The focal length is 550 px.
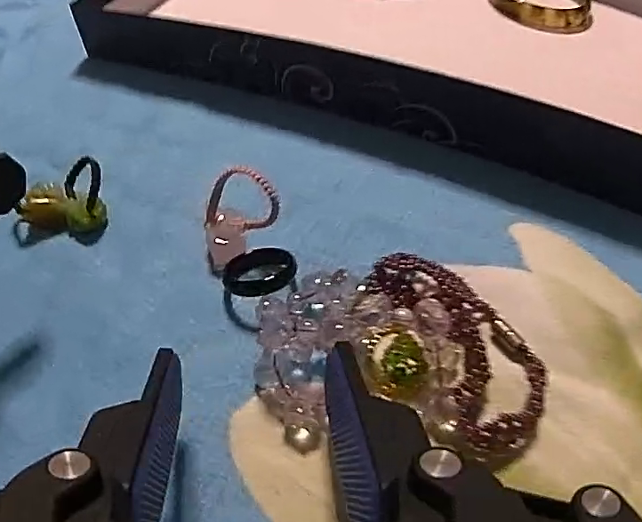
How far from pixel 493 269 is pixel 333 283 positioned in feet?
0.162

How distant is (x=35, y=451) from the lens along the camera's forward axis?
0.129 metres

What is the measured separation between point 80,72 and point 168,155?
0.098 meters

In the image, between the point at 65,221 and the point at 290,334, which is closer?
the point at 290,334

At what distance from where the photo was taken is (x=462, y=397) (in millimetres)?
132

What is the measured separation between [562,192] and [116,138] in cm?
17.7

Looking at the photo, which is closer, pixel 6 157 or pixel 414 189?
pixel 6 157

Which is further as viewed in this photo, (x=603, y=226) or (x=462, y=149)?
(x=462, y=149)

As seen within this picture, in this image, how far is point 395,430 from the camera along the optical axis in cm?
9.3

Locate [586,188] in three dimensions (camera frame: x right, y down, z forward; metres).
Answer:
(0.096, -0.024, 0.178)

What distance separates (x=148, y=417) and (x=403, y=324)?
7.4 cm

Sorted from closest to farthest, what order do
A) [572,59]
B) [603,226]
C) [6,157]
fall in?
[6,157], [603,226], [572,59]

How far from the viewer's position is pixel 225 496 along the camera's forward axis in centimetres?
12.4

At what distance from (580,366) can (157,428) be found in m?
0.112

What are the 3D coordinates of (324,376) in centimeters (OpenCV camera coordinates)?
(0.1, 2.7, 12.8)

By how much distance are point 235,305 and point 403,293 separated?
0.049 metres

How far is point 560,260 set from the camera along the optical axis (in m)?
0.163

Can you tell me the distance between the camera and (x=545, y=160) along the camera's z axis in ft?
0.590

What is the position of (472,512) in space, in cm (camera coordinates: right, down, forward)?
(2.2, 3.6, 7.0)

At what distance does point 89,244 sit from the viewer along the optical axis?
177 mm

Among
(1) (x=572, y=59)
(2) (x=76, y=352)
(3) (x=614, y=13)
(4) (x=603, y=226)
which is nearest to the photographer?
(2) (x=76, y=352)

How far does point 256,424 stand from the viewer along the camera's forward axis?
0.136 metres

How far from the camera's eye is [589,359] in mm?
140
